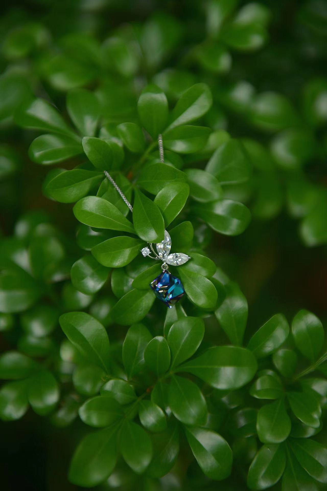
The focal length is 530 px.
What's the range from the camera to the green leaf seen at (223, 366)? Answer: Around 185 millimeters.
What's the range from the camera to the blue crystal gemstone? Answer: Around 194 millimeters.
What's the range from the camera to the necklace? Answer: Around 201 millimeters.
